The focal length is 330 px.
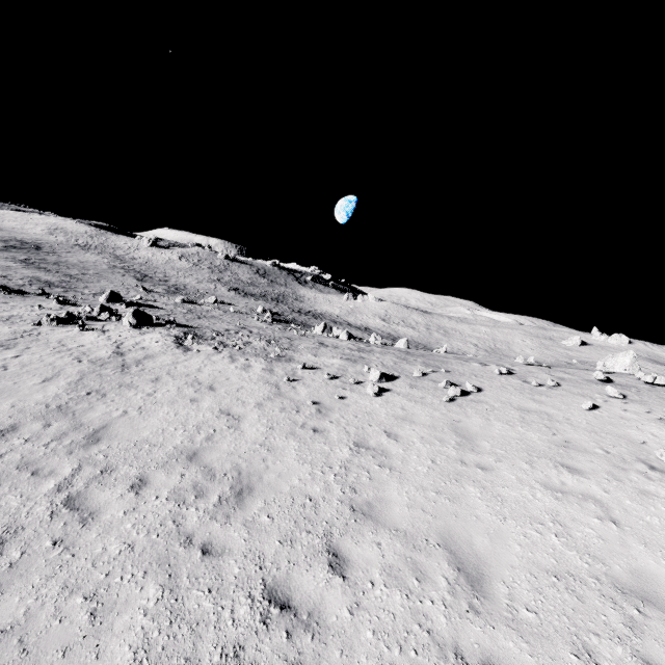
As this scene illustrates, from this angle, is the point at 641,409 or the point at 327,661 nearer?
the point at 327,661

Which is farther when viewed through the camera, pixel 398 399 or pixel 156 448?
pixel 398 399

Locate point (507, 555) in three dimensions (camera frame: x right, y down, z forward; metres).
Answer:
(2.89, 3.68, 5.49)

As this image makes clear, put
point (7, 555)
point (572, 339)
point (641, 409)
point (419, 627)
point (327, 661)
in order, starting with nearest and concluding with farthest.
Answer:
1. point (327, 661)
2. point (419, 627)
3. point (7, 555)
4. point (641, 409)
5. point (572, 339)

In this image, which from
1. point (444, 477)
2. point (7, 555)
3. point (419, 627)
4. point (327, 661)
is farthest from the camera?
point (444, 477)

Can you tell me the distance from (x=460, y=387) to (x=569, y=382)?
15.3 ft

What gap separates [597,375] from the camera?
13.4m

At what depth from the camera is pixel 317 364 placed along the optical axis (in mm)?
15477

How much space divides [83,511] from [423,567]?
19.1 feet

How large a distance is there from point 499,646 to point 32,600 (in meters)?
6.04

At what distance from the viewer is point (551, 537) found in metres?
5.86

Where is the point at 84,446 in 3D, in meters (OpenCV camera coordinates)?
(-5.66, 2.60, 7.60)

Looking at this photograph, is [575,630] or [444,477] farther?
[444,477]

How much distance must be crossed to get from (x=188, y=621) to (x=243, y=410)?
5.90 meters

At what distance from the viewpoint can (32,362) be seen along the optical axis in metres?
12.2

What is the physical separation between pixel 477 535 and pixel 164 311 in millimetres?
34186

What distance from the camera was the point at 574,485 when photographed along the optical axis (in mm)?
7109

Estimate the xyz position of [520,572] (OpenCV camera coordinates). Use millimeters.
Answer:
(2939, 3754, 5211)

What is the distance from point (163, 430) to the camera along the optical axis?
853 cm

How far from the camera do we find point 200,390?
11.3 m

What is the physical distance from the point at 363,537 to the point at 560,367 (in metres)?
17.1

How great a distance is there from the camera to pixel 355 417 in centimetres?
1002

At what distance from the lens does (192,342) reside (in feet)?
57.3
